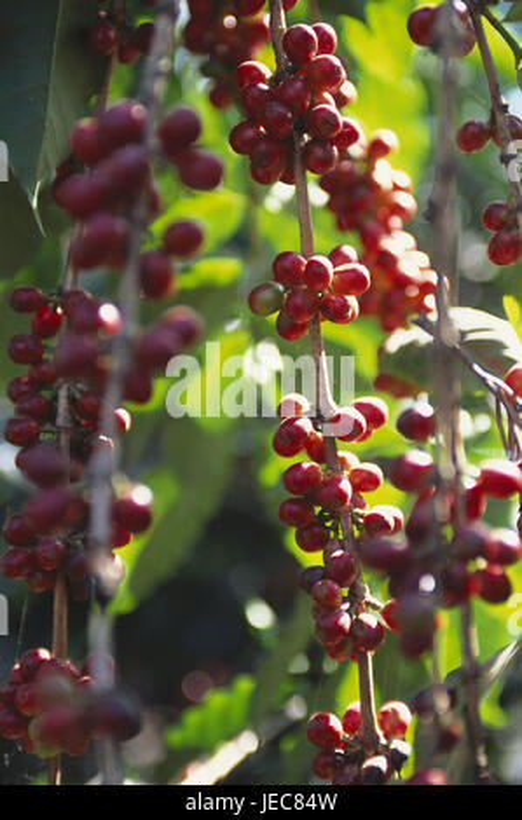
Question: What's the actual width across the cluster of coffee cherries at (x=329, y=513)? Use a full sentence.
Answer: To grasp the cluster of coffee cherries at (x=329, y=513), the gripper must open about 5 centimetres.

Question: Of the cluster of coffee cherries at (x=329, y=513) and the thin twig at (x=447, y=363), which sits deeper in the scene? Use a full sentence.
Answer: Checking the cluster of coffee cherries at (x=329, y=513) against the thin twig at (x=447, y=363), the farther from the camera turns out to be the cluster of coffee cherries.

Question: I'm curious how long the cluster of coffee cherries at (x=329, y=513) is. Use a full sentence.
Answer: Tip to tip, the cluster of coffee cherries at (x=329, y=513) measures about 10 centimetres.

